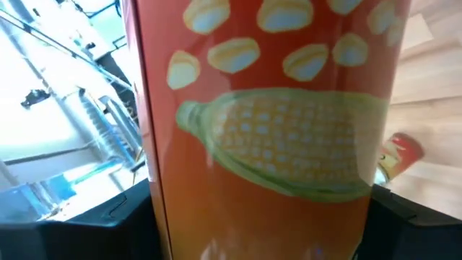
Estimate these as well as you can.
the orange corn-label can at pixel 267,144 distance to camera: 6 centimeters
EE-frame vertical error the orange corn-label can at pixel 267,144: 3 centimeters up
